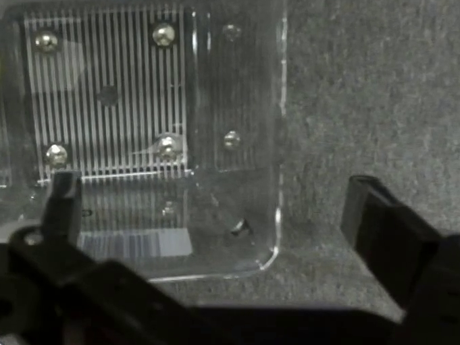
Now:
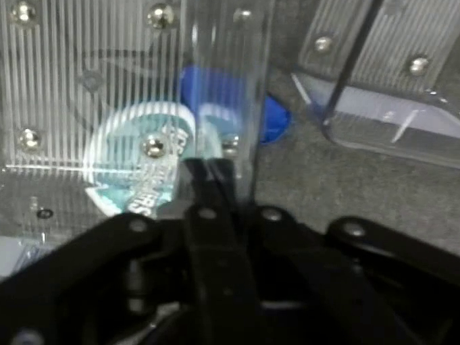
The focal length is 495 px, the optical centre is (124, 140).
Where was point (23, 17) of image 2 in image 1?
moved
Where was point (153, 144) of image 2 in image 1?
moved
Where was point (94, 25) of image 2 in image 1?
moved
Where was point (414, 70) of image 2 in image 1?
out of view
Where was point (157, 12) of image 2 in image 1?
moved
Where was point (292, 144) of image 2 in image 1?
out of view
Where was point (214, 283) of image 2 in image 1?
on the gripper
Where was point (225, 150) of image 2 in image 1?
moved
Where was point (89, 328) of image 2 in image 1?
on the gripper
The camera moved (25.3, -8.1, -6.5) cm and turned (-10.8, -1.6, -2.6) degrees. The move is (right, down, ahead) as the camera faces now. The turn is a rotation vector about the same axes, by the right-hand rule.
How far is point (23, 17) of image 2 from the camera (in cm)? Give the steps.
Match in image 1: it moved, so can't triangulate
Depth ≈ 19.4 cm
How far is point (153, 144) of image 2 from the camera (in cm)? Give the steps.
Match in image 1: it moved, so can't triangulate
Depth ≈ 21.1 cm
